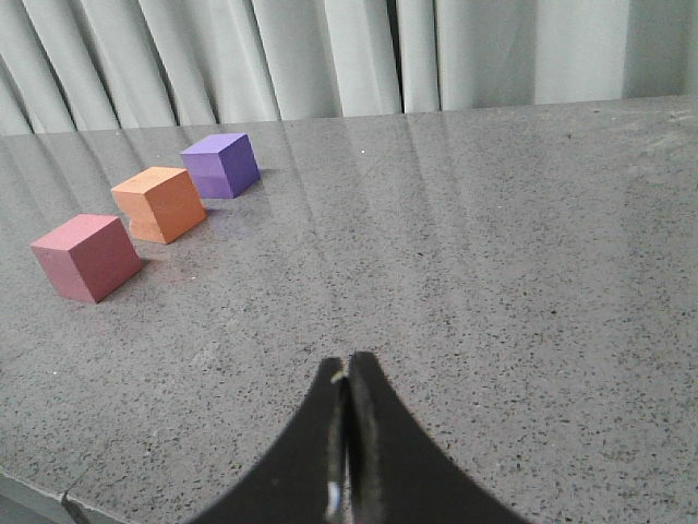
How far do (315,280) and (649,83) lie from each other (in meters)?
0.489

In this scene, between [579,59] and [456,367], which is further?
[579,59]

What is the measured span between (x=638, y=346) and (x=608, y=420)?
0.199 ft

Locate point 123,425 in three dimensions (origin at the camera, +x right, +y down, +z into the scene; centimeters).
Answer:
(-14.6, 11.6, 35.7)

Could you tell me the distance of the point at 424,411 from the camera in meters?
0.311

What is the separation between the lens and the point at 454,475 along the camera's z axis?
7.1 centimetres

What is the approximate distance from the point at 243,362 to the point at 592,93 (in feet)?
1.810

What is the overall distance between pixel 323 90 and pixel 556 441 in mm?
685

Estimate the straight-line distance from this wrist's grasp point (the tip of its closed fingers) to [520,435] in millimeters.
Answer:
201

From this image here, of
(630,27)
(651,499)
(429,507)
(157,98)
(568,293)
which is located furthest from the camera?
(157,98)

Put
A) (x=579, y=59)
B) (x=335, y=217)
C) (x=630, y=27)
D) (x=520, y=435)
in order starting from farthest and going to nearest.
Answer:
1. (x=579, y=59)
2. (x=630, y=27)
3. (x=335, y=217)
4. (x=520, y=435)

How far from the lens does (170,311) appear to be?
0.461m

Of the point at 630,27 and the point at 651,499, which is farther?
the point at 630,27

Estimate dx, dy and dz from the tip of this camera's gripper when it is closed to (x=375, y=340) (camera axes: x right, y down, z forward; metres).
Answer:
(0.018, 0.031, 0.257)

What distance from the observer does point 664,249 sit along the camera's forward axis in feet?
1.275

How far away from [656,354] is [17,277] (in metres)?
0.598

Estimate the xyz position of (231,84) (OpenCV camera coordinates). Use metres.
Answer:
(-0.191, -0.277, 0.908)

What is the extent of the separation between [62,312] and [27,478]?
192 millimetres

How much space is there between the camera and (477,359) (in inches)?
13.24

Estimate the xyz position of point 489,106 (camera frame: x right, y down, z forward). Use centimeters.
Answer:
(19.7, -19.6, 73.9)

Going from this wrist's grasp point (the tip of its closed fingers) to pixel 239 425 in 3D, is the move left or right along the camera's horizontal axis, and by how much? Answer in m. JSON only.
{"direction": "left", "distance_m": 0.069}

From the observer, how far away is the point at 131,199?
558 millimetres

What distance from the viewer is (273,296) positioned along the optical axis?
44.7cm

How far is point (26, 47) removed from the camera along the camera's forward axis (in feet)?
3.379

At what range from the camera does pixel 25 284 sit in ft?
1.859

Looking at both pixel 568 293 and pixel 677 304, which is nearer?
pixel 677 304

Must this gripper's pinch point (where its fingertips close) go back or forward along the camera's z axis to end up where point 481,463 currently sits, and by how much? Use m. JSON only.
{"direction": "forward", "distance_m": 0.159}
